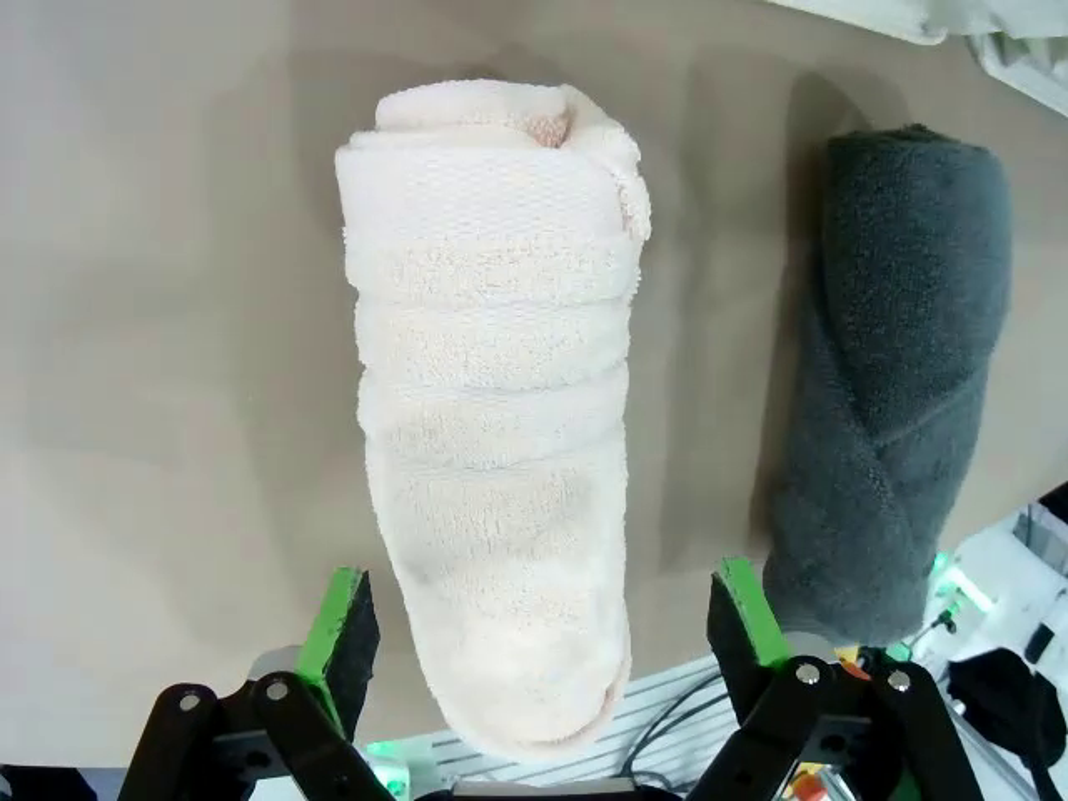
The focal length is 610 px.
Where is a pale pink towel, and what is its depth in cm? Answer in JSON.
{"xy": [494, 418], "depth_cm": 14.1}
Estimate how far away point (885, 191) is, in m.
0.165
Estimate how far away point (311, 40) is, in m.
0.145
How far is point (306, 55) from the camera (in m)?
0.147
